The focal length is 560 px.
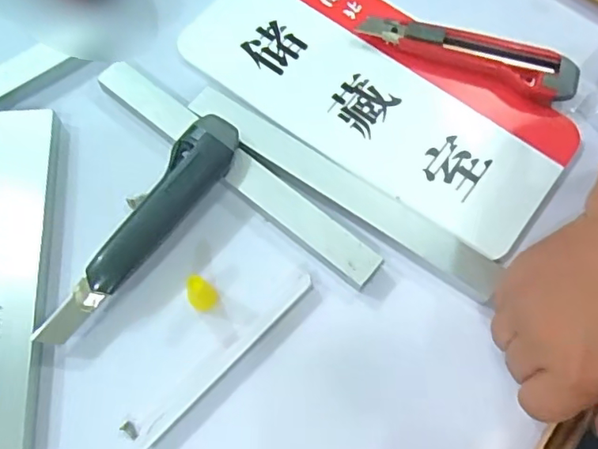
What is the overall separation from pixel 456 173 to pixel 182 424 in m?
0.252

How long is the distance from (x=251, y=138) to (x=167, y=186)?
2.74 inches

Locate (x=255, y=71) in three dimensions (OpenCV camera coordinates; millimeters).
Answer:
(-33, -119, 431)

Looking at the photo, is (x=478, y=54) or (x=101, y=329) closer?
(x=101, y=329)

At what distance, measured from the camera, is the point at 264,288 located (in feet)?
1.229

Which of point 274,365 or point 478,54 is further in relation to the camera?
point 478,54

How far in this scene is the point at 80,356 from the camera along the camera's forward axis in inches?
13.98

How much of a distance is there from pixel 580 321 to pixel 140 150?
1.020 feet

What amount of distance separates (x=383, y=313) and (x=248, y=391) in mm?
100

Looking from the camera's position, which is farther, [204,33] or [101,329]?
[204,33]

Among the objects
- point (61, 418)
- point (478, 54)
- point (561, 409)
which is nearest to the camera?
point (561, 409)

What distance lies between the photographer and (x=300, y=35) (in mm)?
442

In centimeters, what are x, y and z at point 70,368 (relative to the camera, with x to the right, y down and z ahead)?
(-14.5, 9.2, 35.3)

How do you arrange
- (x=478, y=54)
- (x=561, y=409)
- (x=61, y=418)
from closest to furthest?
1. (x=561, y=409)
2. (x=61, y=418)
3. (x=478, y=54)

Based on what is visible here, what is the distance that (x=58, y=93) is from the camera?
422 mm

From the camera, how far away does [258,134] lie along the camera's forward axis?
0.398 meters

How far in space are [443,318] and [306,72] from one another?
0.210 meters

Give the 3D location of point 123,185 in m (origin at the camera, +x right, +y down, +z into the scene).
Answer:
(-0.127, -0.028, 0.402)

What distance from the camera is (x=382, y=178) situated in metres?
0.398

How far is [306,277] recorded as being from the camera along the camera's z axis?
366 mm

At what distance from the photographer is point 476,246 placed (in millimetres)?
382

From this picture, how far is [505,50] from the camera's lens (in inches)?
16.66

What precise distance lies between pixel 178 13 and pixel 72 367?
28.9 centimetres
